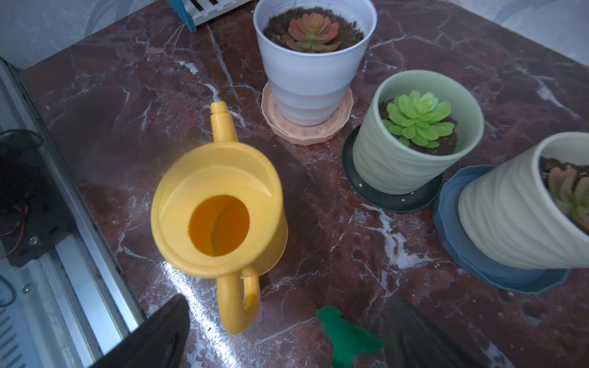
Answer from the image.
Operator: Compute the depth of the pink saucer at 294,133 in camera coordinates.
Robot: 30.6cm
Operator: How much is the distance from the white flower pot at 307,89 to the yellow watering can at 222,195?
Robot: 14.8cm
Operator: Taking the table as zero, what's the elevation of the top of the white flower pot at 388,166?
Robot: 9.4cm
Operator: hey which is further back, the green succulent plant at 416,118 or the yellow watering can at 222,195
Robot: The green succulent plant
